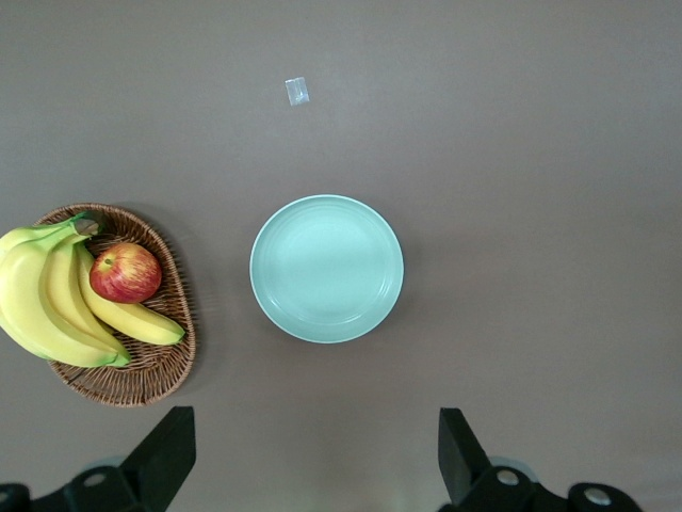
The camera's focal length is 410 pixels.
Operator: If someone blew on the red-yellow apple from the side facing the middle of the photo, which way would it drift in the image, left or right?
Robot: Left.
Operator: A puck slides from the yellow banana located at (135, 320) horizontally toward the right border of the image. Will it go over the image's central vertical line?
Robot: Yes.
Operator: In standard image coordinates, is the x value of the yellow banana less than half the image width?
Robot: Yes.
